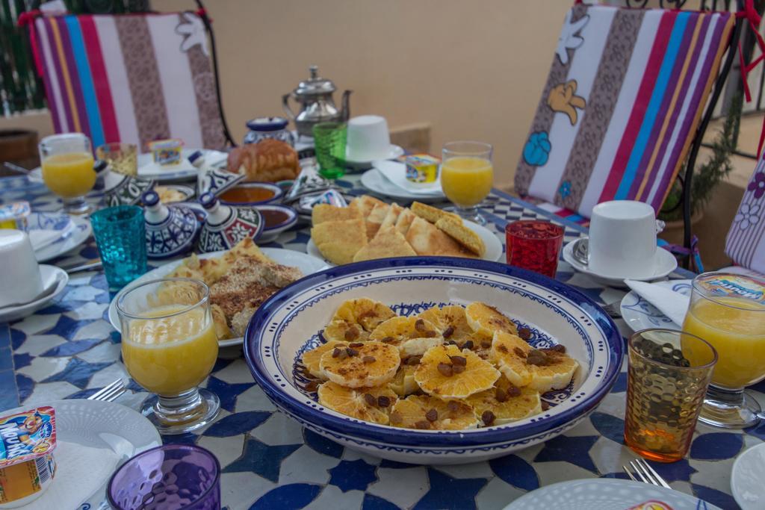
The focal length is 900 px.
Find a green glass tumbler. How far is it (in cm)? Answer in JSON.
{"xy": [121, 243], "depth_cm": 106.2}
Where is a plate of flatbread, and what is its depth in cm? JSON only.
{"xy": [234, 282], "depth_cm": 99.9}
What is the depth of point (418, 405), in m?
0.792
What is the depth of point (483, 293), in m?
0.966
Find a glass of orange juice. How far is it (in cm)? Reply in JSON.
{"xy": [170, 350], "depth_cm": 81.6}
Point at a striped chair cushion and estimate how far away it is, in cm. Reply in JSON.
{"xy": [621, 104], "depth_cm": 151.1}
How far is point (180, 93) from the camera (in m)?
1.903
